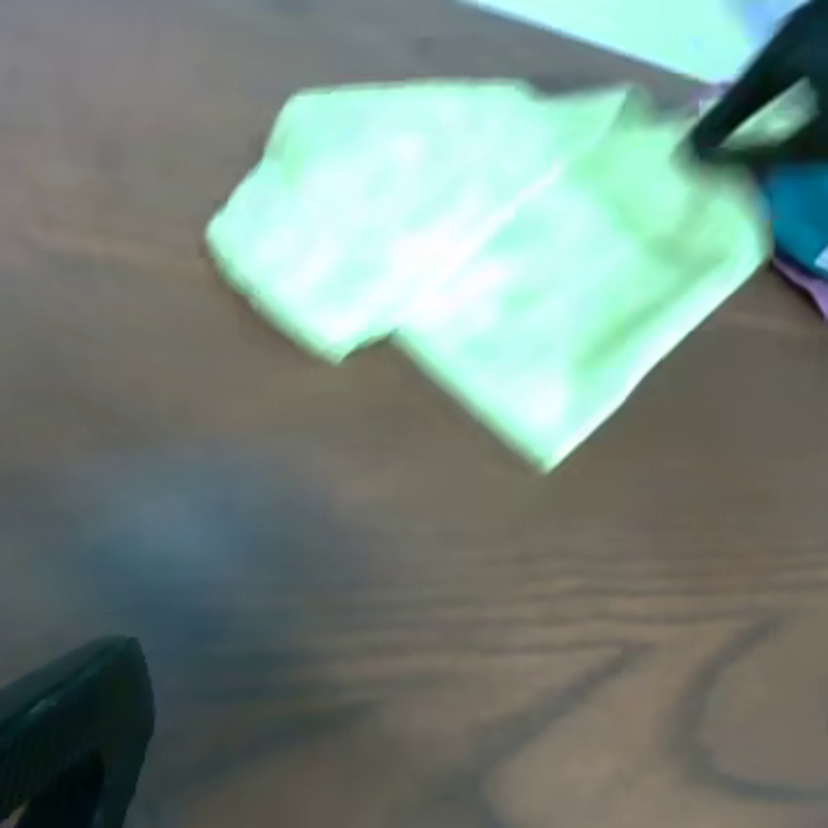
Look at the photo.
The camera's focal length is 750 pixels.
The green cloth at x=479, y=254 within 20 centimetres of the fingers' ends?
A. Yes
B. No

B. No

